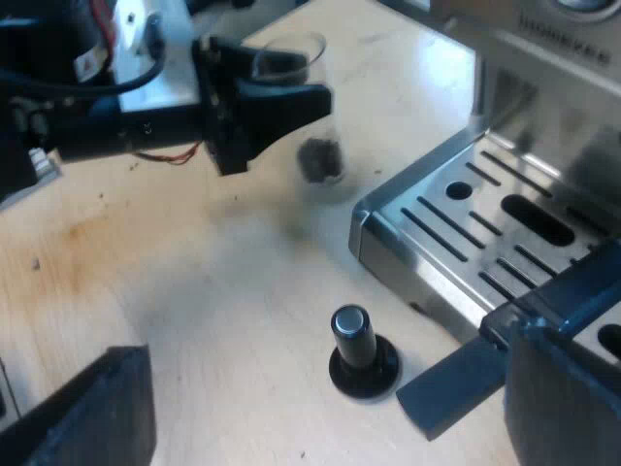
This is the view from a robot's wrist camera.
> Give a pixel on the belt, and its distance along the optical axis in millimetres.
Belt not visible.
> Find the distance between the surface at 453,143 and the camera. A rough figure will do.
466 millimetres.
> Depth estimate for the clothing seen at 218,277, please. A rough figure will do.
Not in this picture.
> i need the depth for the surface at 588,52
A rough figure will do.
200 millimetres.
